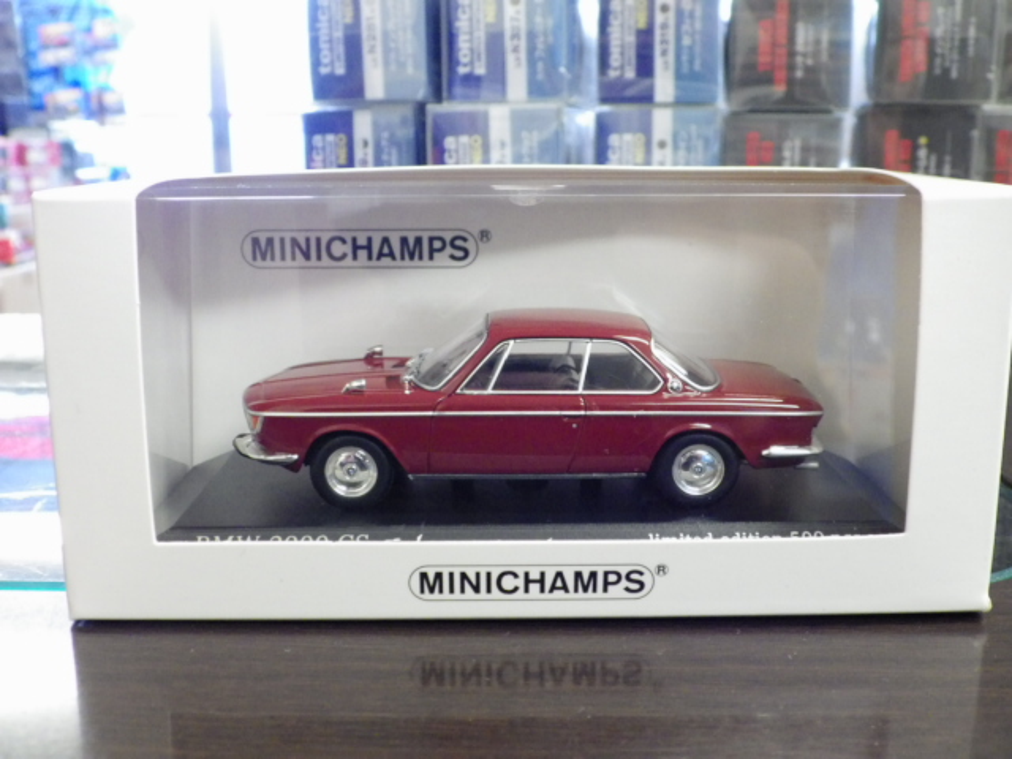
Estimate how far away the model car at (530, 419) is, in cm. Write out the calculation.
Opposite edges: (244, 416), (823, 408)
Real size ≈ 10.6 cm
Size in pixels = √((823 − 244)² + (416 − 408)²) = 579 px
Focal length ≈ 1200 px
Distance = focal length × real size ÷ size in pixels = 1200 × 10.6 ÷ 579 = 22.0 cm
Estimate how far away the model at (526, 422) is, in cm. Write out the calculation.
Opposite edges: (245, 415), (822, 408)
Real size ≈ 10.6 cm
Size in pixels = √((822 − 245)² + (415 − 408)²) = 577 px
Distance = focal length × real size ÷ size in pixels = 1200 × 10.6 ÷ 577 = 22.0 cm
